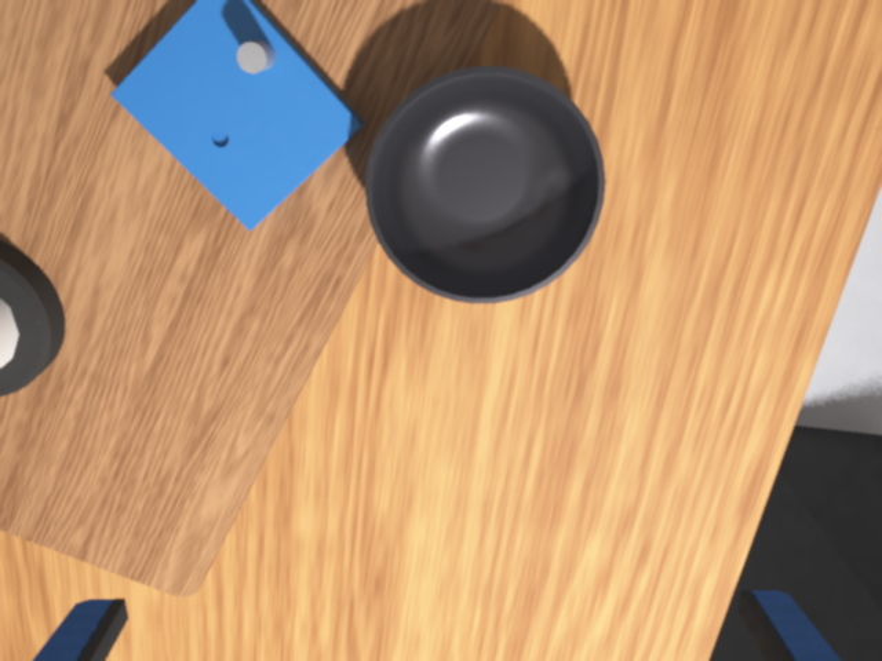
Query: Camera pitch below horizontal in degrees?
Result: 66 degrees.
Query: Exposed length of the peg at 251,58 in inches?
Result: 0.8 in.
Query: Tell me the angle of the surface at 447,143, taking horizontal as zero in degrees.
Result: 0 degrees.
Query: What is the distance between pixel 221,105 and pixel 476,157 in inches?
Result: 4.9 in.
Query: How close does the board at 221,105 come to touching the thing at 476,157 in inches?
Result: 0.6 in.
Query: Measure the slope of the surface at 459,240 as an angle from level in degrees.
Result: 28 degrees.
